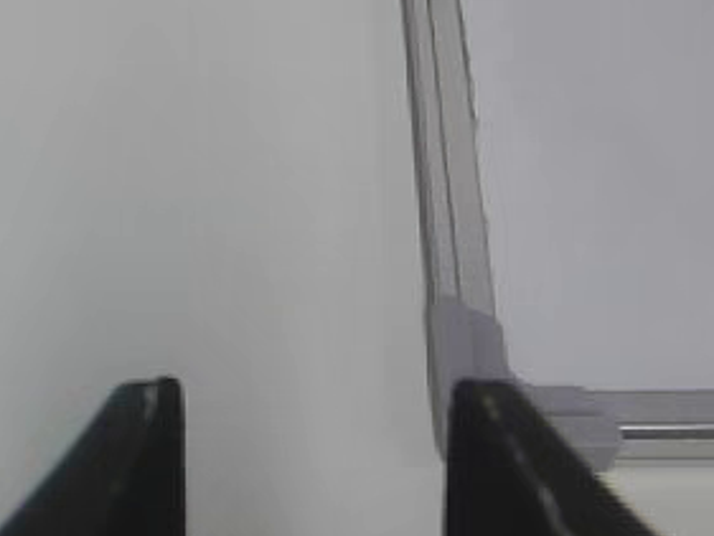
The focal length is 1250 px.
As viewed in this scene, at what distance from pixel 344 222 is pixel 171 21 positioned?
0.342 ft

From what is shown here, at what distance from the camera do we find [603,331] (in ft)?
1.203

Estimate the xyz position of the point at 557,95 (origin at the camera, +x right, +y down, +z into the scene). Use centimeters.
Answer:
(6.6, -5.7, 41.2)

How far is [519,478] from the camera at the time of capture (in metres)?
0.099

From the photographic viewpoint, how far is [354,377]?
360 mm

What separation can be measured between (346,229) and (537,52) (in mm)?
96

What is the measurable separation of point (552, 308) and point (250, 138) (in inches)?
4.37

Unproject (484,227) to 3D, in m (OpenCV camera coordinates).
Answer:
(0.039, -0.013, 0.385)

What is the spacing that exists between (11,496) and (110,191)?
0.332ft

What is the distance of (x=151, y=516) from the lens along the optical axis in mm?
99

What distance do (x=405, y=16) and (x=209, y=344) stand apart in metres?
0.142

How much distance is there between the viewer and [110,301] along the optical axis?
0.372m

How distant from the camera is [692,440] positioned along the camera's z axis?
351mm

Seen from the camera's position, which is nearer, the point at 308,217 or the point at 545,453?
the point at 545,453

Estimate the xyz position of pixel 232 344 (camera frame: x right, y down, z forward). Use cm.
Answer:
(-3.6, 2.2, 36.5)

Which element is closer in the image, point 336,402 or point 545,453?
point 545,453

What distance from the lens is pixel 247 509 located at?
340 millimetres

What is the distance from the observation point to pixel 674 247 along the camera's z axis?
0.382 m

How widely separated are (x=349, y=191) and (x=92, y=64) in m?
0.103

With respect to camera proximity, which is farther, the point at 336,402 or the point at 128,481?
the point at 336,402

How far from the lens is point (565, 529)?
9.2 centimetres
